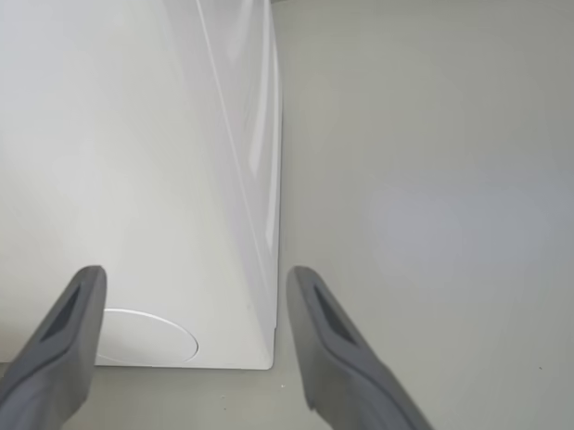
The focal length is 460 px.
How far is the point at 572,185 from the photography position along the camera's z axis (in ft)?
1.654

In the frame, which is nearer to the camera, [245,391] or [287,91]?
[245,391]

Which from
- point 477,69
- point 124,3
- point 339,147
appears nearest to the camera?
point 124,3

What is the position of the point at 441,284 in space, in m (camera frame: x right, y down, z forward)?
(0.135, 0.063, 0.447)

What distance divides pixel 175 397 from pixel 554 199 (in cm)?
40.5

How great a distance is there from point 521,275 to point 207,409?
0.296m

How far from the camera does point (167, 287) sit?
271mm

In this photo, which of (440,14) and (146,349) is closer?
(146,349)

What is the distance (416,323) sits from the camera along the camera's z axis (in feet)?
1.391

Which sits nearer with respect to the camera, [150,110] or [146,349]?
[150,110]

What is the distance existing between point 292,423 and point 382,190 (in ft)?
0.871

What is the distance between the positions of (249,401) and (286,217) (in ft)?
0.670

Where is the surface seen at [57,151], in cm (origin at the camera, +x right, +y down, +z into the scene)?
(-10.2, -2.9, 18.8)

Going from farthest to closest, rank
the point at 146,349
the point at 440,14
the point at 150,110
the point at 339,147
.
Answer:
the point at 440,14 → the point at 339,147 → the point at 146,349 → the point at 150,110

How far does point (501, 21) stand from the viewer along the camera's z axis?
2.309 ft

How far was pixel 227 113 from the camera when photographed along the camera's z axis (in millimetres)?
218

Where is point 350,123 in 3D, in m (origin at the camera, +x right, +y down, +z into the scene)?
(0.079, -0.116, 0.606)

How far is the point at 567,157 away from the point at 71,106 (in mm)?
515

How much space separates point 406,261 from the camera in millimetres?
466

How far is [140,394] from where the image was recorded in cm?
39.9

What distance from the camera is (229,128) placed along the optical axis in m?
0.215

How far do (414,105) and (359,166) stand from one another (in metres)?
0.124

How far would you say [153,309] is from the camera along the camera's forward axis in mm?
292
